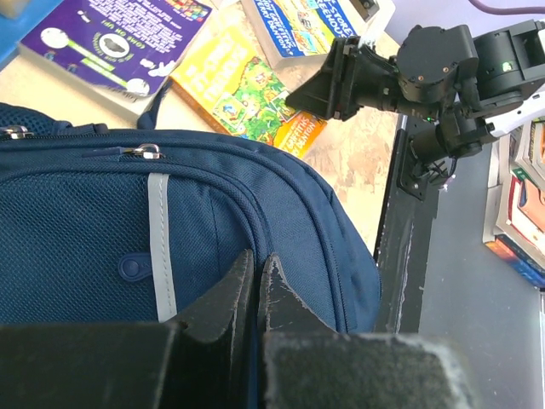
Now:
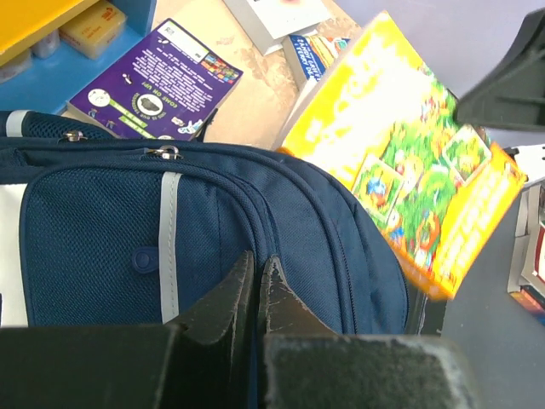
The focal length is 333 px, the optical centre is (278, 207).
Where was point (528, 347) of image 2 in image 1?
[502, 292]
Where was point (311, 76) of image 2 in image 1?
[274, 30]
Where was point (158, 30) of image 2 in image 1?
out of view
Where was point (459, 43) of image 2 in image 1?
out of view
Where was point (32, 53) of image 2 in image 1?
out of view
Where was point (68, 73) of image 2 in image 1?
out of view
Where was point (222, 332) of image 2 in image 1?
on the gripper
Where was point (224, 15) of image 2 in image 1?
out of view
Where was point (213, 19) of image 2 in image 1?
out of view
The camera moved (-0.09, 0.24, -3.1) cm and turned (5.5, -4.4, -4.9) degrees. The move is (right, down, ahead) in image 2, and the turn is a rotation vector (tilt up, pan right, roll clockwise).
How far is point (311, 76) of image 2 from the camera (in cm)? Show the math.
Match in image 1: (274, 30)
Lens distortion: small
Corrected for the turn = (274, 30) rotated by (-5.5, 4.4, 4.9) degrees = (312, 70)
Parallax in y = 70 - 76 = -6 px, too small to triangulate
Estimated depth ≈ 54.5 cm
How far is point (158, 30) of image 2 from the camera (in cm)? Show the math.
Match in image 1: out of view, so can't triangulate
Estimated depth ≈ 45.2 cm
